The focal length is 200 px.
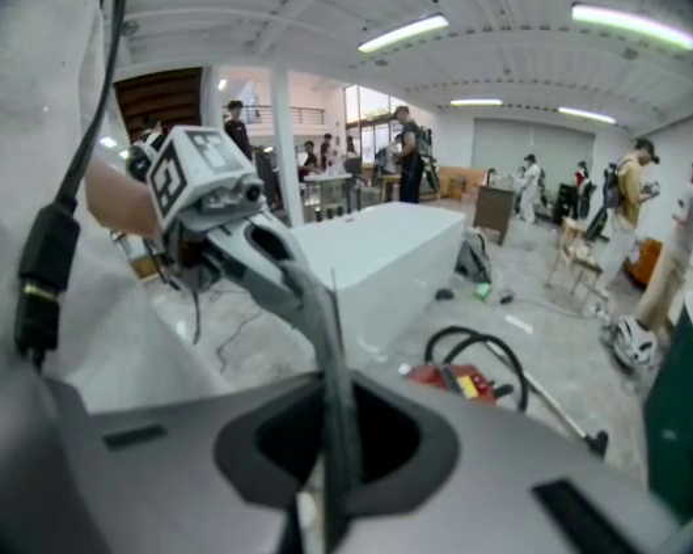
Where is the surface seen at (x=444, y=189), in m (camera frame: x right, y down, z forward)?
(3.130, -2.783, 5.570)

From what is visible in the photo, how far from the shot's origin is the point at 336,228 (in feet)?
3.943

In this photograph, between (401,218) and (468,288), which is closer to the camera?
(401,218)

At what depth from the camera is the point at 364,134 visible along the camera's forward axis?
279.04 inches

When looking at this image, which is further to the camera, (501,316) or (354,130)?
(354,130)

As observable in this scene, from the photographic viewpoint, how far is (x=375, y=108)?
247.40 inches

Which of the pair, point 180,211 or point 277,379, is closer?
point 180,211

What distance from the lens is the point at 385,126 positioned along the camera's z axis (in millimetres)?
6450

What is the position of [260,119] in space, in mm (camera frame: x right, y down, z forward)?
(-3523, -6452, 6342)

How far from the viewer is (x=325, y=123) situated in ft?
25.794

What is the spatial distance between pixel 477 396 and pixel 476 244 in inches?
59.27

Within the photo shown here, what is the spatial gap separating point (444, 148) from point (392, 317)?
666.0cm

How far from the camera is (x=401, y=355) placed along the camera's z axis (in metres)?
1.046

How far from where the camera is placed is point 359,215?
1.473 m

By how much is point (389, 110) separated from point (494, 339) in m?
8.469

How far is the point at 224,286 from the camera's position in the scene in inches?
66.45

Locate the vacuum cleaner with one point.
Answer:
(460, 380)

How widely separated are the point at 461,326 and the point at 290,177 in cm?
303.7
